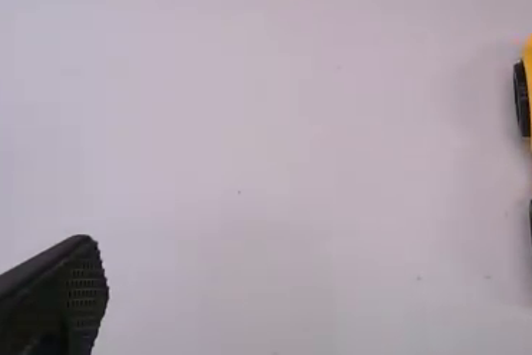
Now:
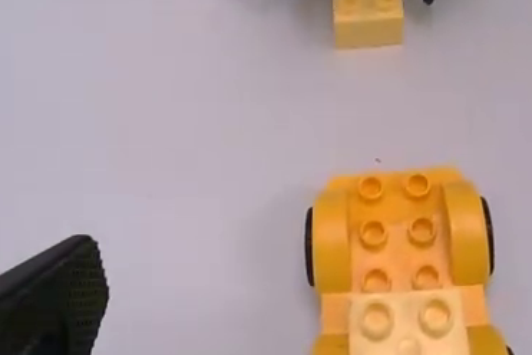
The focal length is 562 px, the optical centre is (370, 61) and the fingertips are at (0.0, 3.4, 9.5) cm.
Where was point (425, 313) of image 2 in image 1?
out of view
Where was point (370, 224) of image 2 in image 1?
out of view
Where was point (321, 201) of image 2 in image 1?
[531, 58]
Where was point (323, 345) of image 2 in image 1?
out of view
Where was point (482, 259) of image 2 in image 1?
out of view
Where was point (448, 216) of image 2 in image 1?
out of view
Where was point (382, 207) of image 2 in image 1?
out of view
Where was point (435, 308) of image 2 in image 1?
out of view
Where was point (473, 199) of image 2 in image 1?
out of view
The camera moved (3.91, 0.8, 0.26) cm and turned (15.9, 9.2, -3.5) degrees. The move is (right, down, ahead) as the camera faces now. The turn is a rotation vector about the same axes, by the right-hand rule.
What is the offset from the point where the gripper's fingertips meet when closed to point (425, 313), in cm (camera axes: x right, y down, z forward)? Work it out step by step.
Same point in image 1: out of view, so can't triangulate
Depth by eye ~ 15.4 cm
Right of the camera = (x - centre x) * depth / focal length = (425 - 370) * 15.4 / 562 = 1.5 cm
Down from the camera = (y - centre y) * depth / focal length = (313 - 61) * 15.4 / 562 = 6.9 cm
Offset = (right, down, depth) - fingertips = (1.5, 6.9, 15.4) - (0.0, 3.4, 9.5) = (1.5, 3.5, 5.9) cm
If I closed now, would that point be between the fingertips? no
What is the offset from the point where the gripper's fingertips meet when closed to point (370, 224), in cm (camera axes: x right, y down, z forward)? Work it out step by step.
Same point in image 1: out of view, so can't triangulate
Depth by eye ~ 18.7 cm
Right of the camera = (x - centre x) * depth / focal length = (370 - 370) * 18.7 / 562 = 0.0 cm
Down from the camera = (y - centre y) * depth / focal length = (224 - 61) * 18.7 / 562 = 5.4 cm
Offset = (right, down, depth) - fingertips = (0.0, 5.4, 18.7) - (0.0, 3.4, 9.5) = (0.0, 2.0, 9.2) cm
If I closed now, would that point be between the fingertips? no
